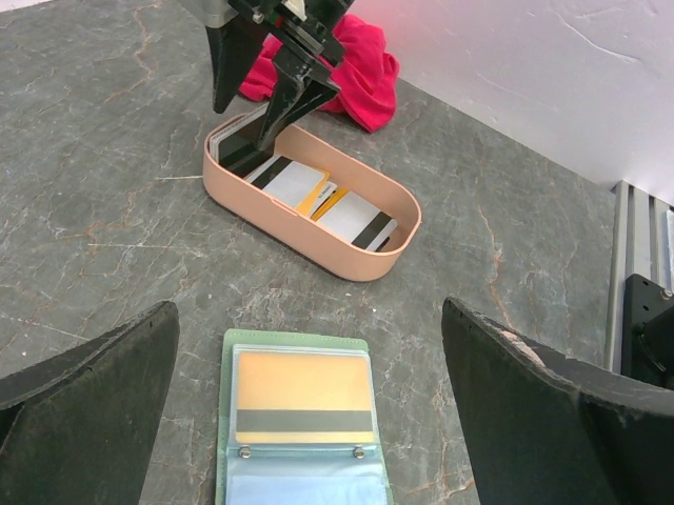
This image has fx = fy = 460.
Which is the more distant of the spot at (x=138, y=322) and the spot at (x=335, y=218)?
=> Farther: the spot at (x=335, y=218)
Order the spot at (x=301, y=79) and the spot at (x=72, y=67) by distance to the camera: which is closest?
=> It's the spot at (x=301, y=79).
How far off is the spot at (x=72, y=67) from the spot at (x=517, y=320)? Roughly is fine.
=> It's about 500 mm.
